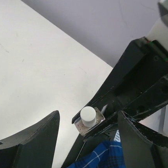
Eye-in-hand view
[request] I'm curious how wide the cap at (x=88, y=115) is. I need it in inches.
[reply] 0.7 inches
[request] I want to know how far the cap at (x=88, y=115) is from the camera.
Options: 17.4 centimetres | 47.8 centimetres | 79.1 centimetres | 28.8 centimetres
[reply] 17.4 centimetres
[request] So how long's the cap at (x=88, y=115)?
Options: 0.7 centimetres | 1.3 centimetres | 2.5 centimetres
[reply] 2.5 centimetres
